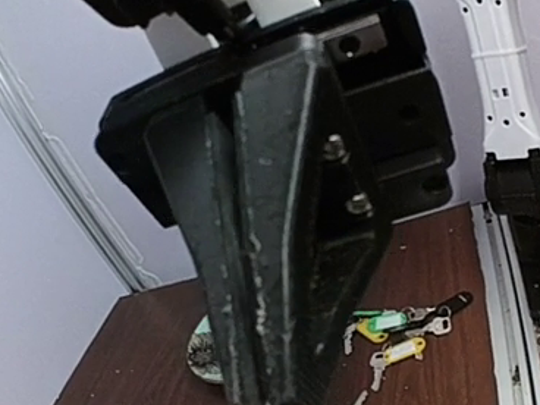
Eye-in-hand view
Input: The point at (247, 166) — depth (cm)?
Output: 10.6 centimeters, roughly.
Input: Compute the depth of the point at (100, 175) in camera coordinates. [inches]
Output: I'd estimate 35.5 inches.
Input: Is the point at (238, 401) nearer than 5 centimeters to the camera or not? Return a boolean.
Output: False
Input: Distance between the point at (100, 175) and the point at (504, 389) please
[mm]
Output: Close to 770 millimeters.
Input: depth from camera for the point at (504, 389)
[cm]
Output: Its depth is about 40.7 centimeters.
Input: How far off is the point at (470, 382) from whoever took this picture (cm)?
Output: Roughly 43.3 centimeters.
